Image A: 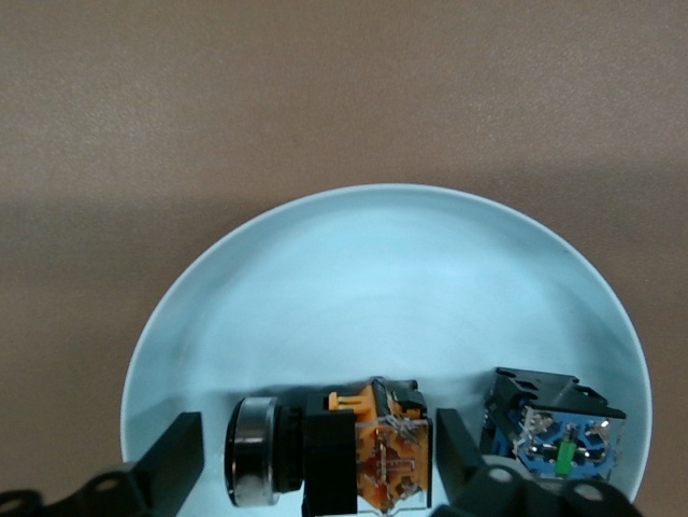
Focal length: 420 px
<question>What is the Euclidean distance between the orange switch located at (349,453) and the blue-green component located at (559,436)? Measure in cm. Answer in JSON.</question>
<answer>{"estimate_cm": 6.8}</answer>
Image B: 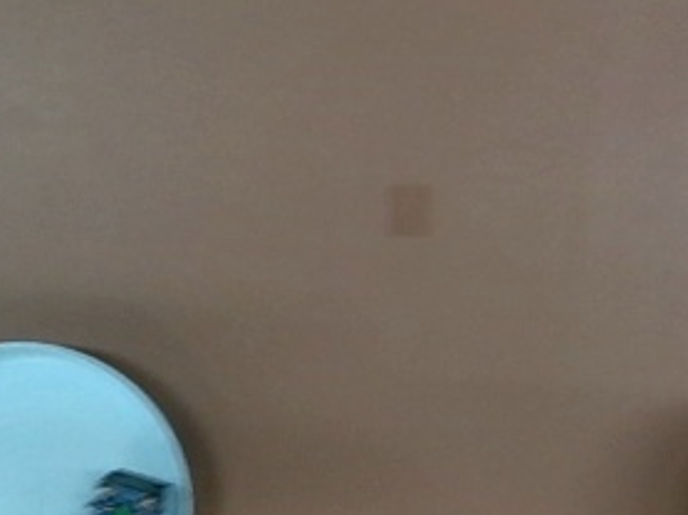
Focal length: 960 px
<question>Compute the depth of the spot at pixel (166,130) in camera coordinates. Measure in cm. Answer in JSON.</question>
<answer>{"estimate_cm": 57.2}</answer>
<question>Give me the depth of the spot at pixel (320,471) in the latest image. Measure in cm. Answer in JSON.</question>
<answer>{"estimate_cm": 56.7}</answer>
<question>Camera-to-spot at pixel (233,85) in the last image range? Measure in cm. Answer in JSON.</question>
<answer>{"estimate_cm": 56.6}</answer>
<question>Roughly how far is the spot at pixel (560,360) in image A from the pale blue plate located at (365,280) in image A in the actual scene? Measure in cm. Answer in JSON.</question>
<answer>{"estimate_cm": 7.9}</answer>
